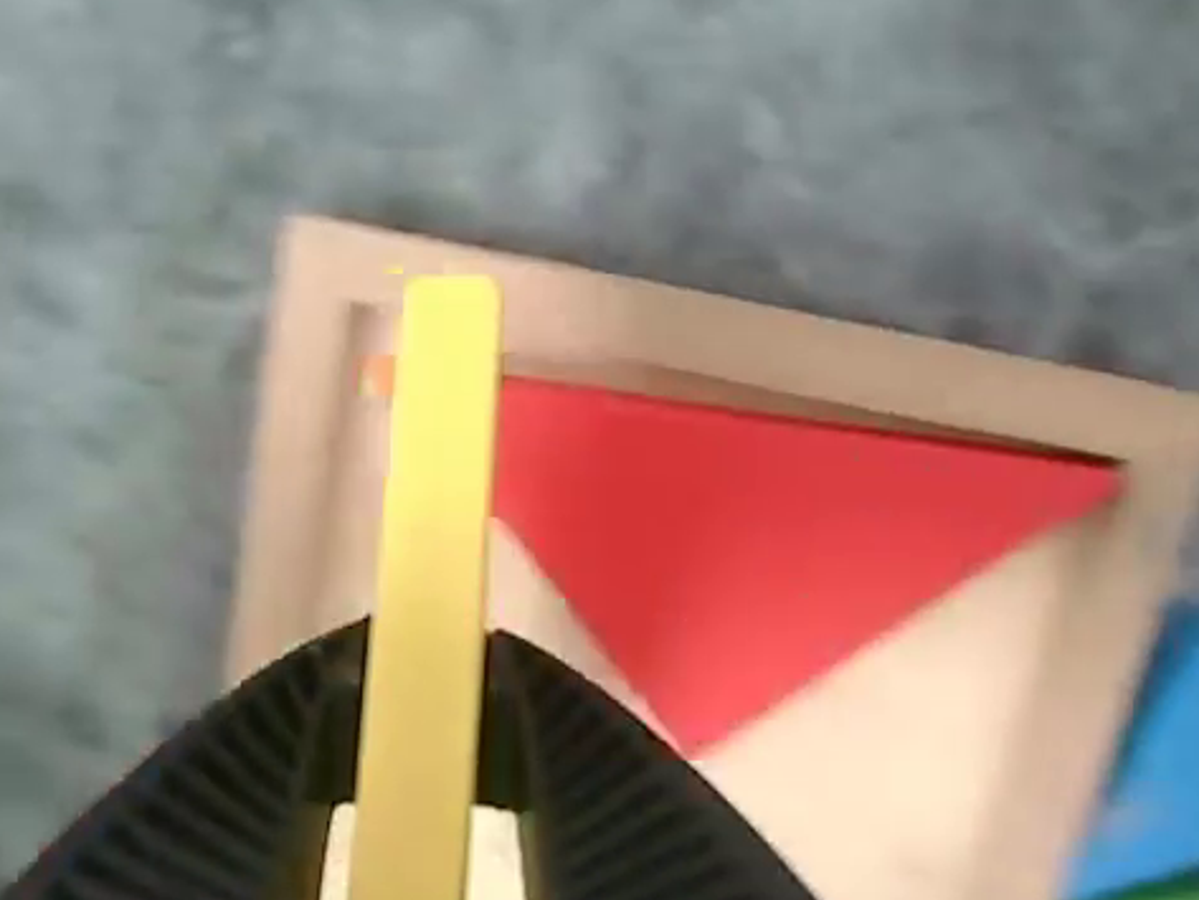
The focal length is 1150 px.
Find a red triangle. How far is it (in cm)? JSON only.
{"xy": [741, 551], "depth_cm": 15.8}
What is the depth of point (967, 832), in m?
0.165
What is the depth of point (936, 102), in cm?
14.6
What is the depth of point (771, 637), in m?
0.159
